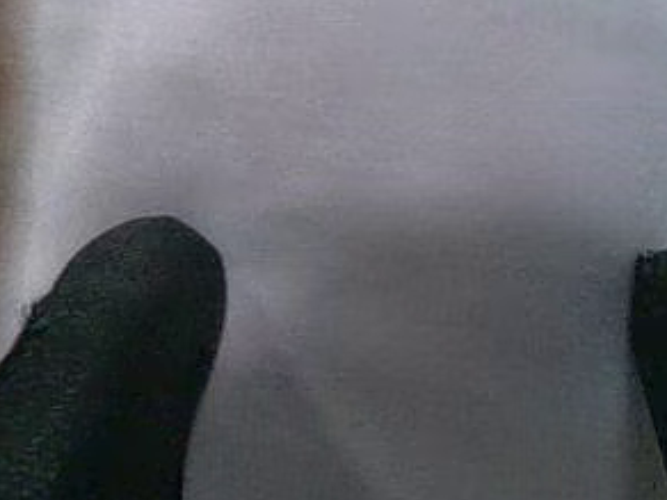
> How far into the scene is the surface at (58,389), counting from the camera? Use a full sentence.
The surface at (58,389) lies at roughly 6.8 centimeters from the camera.
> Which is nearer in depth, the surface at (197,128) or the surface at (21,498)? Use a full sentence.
For the surface at (197,128) versus the surface at (21,498), closer to the camera is the surface at (21,498).
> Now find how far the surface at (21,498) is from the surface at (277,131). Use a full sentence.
The actual distance between the surface at (277,131) and the surface at (21,498) is close to 5.8 centimeters.
